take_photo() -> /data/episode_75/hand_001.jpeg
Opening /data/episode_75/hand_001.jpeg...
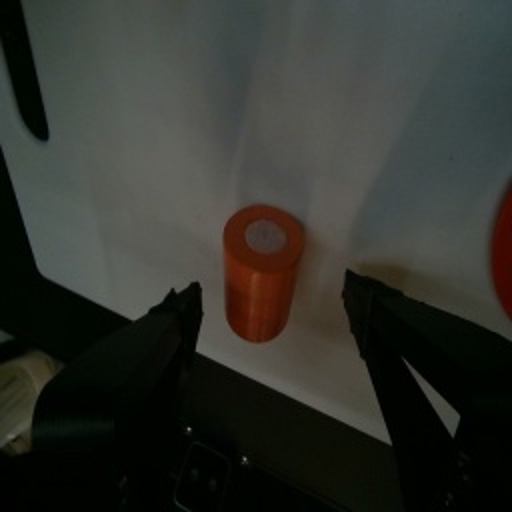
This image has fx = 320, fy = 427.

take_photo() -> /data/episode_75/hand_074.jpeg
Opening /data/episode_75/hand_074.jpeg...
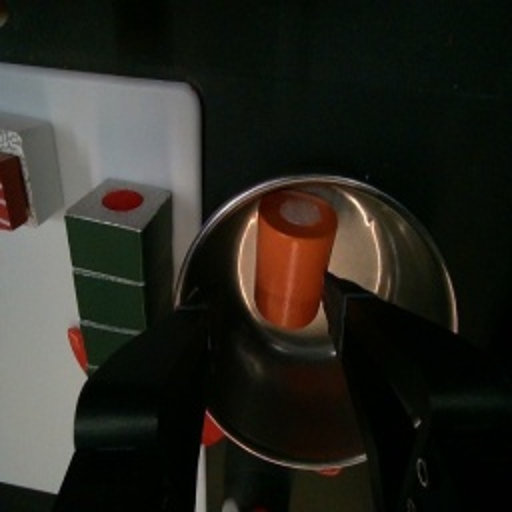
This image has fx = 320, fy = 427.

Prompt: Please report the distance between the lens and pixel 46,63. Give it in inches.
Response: 5.9

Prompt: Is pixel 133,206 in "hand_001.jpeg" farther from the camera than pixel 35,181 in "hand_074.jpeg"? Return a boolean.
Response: true

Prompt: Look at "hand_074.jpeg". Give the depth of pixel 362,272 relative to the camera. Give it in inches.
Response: 6.3

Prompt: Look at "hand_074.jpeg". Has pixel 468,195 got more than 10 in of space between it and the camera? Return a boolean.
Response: false

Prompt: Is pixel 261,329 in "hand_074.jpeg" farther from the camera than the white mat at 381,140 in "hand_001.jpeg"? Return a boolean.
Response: true

